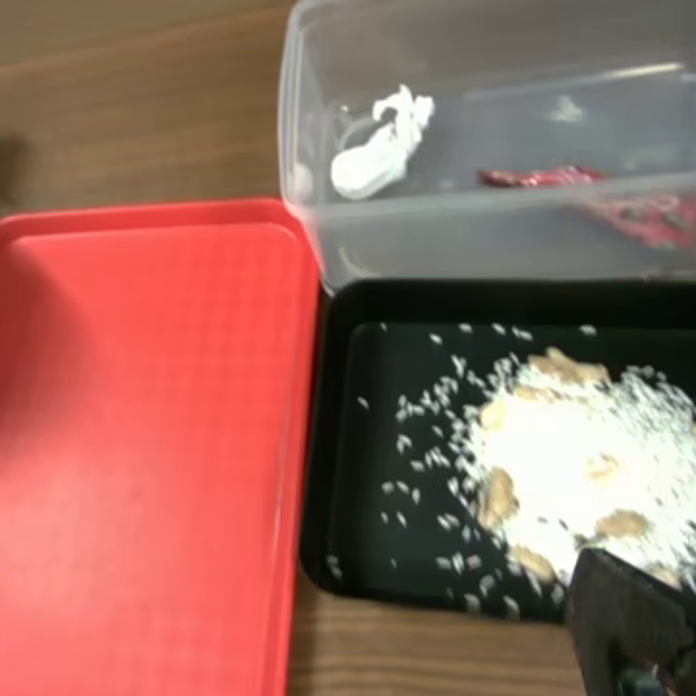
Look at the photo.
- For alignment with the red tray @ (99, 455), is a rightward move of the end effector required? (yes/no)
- no
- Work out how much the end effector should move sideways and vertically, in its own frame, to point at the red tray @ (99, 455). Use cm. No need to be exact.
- 11 cm left, 17 cm down.
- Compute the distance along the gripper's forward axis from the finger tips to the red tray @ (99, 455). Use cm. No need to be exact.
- 28 cm forward.
